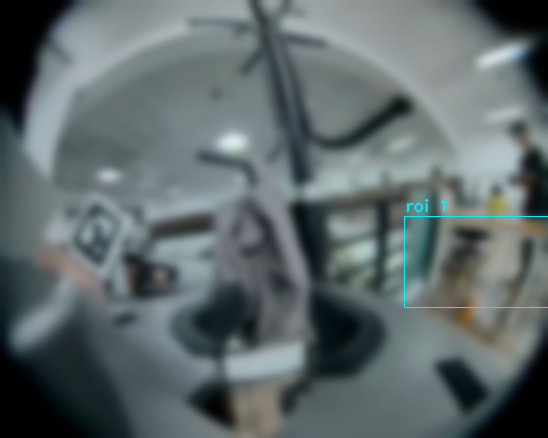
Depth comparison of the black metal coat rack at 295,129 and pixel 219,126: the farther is pixel 219,126.
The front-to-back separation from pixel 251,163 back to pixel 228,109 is 217 centimetres.
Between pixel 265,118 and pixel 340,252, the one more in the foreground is pixel 265,118.
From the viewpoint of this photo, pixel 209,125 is 261 centimetres away.
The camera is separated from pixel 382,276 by 66 centimetres.
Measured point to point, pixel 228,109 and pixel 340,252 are 560 centimetres apart.
